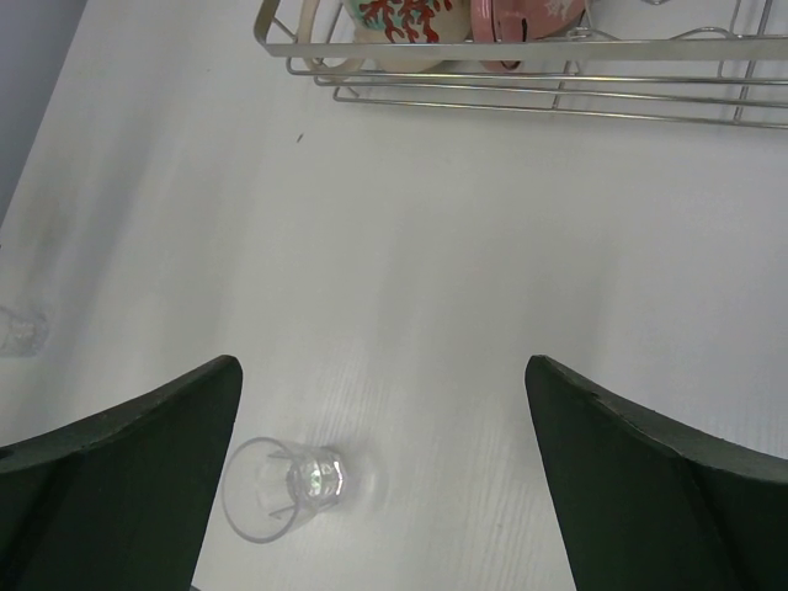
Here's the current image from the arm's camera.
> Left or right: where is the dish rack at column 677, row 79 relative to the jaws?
right
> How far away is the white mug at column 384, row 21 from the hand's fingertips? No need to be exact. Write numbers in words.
eleven inches
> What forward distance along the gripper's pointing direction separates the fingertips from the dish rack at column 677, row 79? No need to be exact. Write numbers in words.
nine inches
